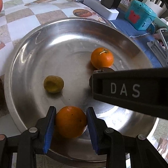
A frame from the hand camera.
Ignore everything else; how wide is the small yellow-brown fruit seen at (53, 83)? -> About 1.0 inches, judging by the image.
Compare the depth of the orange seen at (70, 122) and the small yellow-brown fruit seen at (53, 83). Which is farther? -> That's the small yellow-brown fruit.
